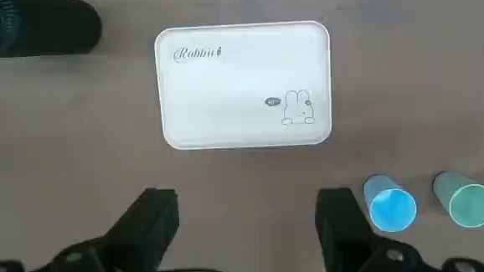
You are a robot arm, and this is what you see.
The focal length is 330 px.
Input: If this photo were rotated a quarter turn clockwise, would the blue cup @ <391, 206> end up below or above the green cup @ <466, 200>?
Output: above
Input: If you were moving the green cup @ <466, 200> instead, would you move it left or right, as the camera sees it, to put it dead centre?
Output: left
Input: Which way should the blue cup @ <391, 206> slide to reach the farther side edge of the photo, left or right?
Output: left
